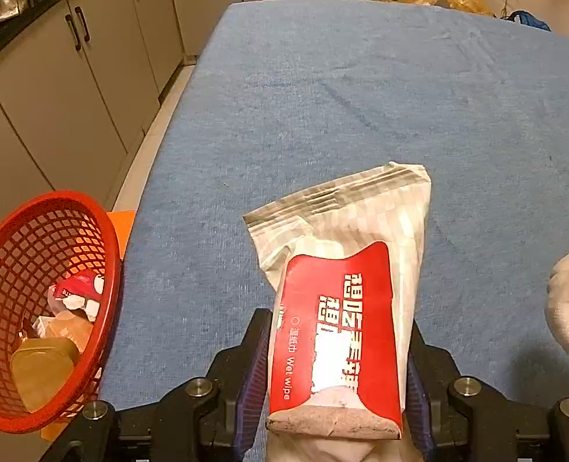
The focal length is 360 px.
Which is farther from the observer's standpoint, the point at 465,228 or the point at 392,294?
the point at 465,228

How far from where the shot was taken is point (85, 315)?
292 mm

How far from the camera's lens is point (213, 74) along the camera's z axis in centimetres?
37.3

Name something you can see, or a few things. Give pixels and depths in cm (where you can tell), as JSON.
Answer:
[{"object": "wet-wipe packet", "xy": [344, 322], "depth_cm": 10.1}, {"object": "red basket", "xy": [25, 298]}, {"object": "blue table", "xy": [393, 100], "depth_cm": 33.0}]

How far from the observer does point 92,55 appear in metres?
0.961

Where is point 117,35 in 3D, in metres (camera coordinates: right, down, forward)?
(-0.642, -0.709, 1.078)

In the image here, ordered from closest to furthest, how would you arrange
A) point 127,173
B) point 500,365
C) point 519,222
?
point 500,365, point 519,222, point 127,173

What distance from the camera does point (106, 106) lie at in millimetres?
1109

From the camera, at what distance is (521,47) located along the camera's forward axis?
0.414m

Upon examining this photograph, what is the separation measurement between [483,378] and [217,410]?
175 millimetres

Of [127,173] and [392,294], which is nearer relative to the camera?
[392,294]

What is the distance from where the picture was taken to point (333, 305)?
10.6 cm

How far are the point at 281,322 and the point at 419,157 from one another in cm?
22.6

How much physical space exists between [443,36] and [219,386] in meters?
0.523

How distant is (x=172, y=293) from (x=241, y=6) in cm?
48.3

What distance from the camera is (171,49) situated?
1.558 metres

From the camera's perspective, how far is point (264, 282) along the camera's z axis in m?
0.227

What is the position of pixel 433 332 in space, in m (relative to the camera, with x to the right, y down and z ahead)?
(0.090, 0.063, 0.199)
